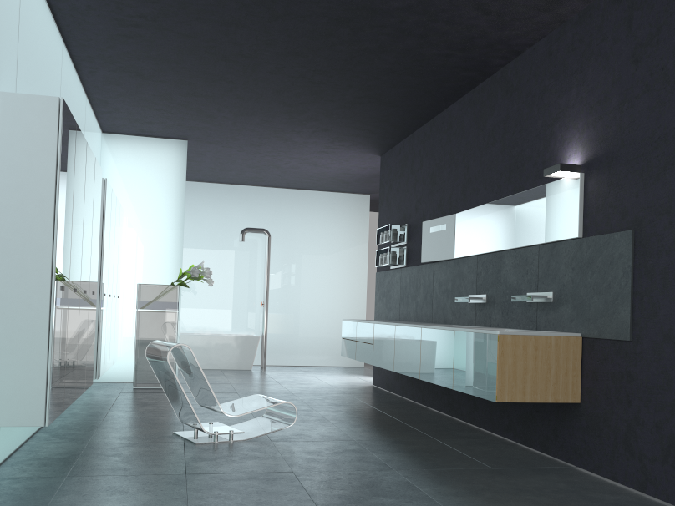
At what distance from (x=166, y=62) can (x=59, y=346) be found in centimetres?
387

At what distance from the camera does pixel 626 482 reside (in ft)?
17.0

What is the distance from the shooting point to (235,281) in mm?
15533

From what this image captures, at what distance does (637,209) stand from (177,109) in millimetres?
6555

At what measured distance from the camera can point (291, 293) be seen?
51.7 feet

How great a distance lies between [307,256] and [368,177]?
2533 mm

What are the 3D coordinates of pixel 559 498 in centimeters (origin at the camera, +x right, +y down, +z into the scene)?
(148, 164, 482)

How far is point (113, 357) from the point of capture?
1006 centimetres

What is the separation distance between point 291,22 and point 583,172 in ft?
9.59

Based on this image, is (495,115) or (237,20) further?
(495,115)

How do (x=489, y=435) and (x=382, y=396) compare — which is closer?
(x=489, y=435)

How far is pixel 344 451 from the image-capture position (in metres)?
6.25

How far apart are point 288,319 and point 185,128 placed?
230 inches

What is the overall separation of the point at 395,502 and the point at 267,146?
26.9 feet

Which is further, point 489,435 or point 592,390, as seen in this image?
point 489,435

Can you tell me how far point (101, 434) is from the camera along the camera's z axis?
6.73 m

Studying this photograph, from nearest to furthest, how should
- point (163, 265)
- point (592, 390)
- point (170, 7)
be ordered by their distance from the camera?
point (592, 390) → point (170, 7) → point (163, 265)

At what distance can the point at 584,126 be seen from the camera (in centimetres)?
608

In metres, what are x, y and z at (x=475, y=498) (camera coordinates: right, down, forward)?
(0.91, 1.61, 4.76)

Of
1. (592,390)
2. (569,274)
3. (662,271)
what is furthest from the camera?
(569,274)

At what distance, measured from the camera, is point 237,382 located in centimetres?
1179

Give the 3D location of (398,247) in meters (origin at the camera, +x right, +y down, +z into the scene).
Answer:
(0.88, -0.08, 10.64)

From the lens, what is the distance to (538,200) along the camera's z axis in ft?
22.0
